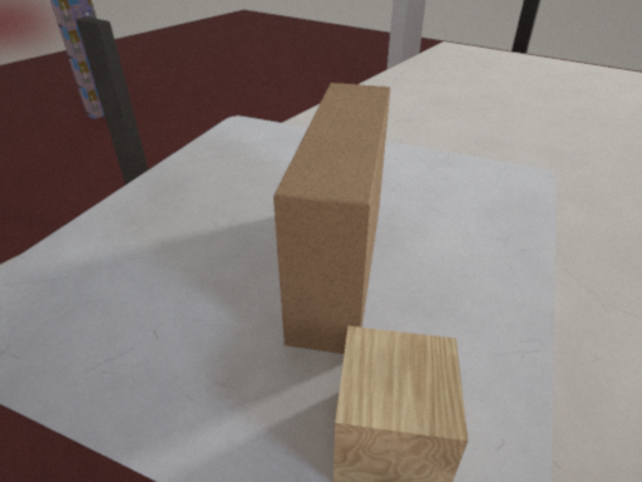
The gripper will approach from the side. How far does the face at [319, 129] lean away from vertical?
Approximately 90°.
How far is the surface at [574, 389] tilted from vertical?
Approximately 90°.
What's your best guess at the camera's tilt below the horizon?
Approximately 37°.
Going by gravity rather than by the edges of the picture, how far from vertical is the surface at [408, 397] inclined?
Approximately 90°.
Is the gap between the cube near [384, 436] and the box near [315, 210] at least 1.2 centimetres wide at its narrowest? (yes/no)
Yes.
